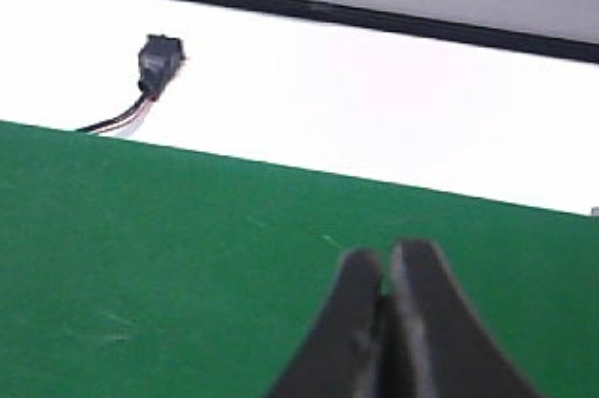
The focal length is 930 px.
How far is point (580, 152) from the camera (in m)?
0.494
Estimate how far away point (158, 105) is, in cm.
50.6
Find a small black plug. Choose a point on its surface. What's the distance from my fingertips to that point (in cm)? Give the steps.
Where the fingertips would meet: pixel (404, 321), depth ≈ 11.7 cm
Small black plug: pixel (162, 57), depth ≈ 51.5 cm
Ahead = object depth - fingertip depth = 51.5 - 11.7 = 39.8 cm
Right of the fingertips ≈ -12.4 cm
Down from the fingertips ≈ -3.6 cm
Straight-line distance = √(ahead² + right² + down²) = √(39.8² + (-12.4)² + (-3.6)²) = 41.8 cm
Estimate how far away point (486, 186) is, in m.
0.474
